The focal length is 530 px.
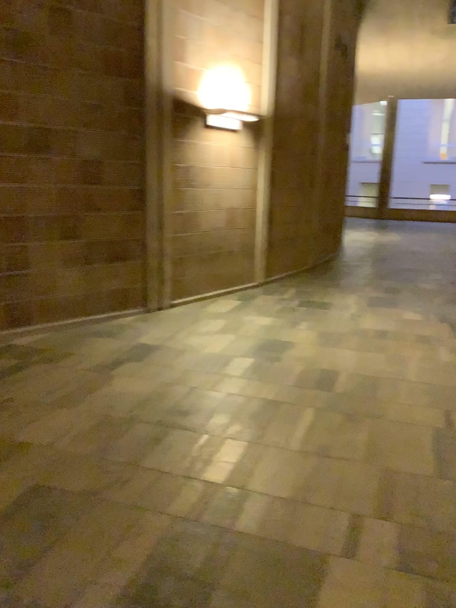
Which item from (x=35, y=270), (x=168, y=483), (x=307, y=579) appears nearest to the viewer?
(x=307, y=579)

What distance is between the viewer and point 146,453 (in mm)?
2832

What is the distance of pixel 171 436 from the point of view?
3.03 m

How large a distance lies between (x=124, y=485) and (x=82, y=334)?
2.61 m

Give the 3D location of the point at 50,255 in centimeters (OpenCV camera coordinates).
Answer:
(-166, -45, 493)

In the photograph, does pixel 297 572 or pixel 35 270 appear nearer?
pixel 297 572

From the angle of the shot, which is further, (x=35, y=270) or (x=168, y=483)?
(x=35, y=270)

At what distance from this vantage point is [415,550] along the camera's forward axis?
7.00 feet

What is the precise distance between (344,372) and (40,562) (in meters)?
2.70

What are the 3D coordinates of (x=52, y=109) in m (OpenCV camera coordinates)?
(-1.57, -1.73, 4.68)

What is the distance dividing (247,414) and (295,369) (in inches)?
36.3

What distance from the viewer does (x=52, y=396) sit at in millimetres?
3546

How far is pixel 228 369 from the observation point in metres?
4.13

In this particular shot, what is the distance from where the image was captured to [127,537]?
2162 mm

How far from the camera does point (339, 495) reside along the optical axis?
249 centimetres

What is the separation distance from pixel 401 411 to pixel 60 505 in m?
2.17

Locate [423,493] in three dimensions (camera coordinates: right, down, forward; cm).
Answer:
(93, 90, 253)

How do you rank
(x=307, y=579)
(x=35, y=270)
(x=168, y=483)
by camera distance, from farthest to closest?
(x=35, y=270) → (x=168, y=483) → (x=307, y=579)

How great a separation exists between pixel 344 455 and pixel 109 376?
1861 mm

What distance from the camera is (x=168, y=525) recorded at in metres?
2.25

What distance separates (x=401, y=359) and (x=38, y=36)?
415cm

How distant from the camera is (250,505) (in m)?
2.40

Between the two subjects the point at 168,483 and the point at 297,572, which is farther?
the point at 168,483
